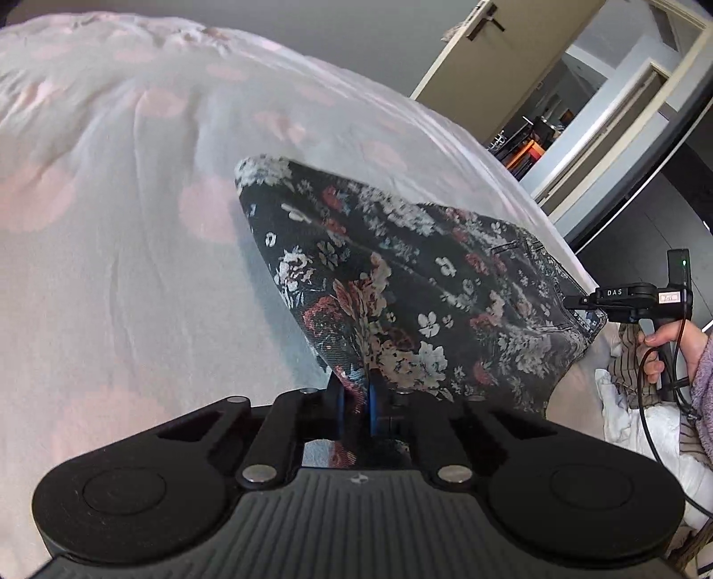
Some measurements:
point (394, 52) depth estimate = 1.267 metres.
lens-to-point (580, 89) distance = 3.197 metres.
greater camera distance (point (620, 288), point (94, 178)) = Point (620, 288).
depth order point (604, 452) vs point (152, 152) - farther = Point (152, 152).
